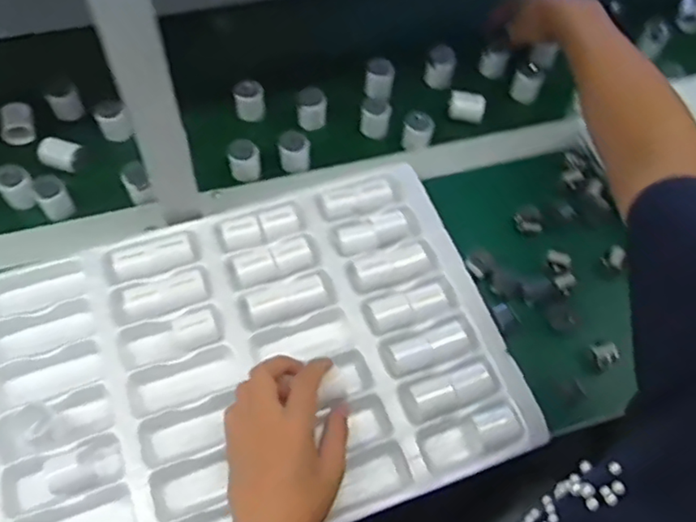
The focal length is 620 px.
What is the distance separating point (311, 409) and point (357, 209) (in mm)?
227

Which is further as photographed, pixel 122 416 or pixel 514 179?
pixel 514 179

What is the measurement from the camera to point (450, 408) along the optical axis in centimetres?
54.1

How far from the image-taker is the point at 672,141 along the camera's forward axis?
19.36 inches

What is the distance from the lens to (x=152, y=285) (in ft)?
1.90

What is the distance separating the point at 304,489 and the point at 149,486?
0.434 feet

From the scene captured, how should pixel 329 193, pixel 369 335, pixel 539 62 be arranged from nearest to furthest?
pixel 369 335 < pixel 329 193 < pixel 539 62

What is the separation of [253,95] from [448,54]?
0.24 m

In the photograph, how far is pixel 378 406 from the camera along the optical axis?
1.792 ft

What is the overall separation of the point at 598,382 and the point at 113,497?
0.43 meters

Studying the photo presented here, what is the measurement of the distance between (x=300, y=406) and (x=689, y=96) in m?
0.55

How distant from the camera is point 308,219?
632 millimetres

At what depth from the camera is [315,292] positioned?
0.58 metres

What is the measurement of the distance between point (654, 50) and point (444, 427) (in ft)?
1.87

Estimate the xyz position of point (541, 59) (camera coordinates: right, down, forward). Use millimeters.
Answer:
(245, -255, 790)

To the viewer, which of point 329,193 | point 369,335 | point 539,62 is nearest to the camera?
point 369,335

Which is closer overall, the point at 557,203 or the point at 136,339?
the point at 136,339

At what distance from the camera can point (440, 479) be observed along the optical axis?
0.51 metres

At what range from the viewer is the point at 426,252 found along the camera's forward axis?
2.049 feet

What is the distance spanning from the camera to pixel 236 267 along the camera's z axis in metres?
0.60

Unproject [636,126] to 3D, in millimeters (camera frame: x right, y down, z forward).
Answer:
(239, -111, 518)

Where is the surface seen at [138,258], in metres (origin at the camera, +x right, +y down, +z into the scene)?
(-0.199, -0.002, 0.593)

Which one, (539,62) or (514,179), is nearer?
(514,179)
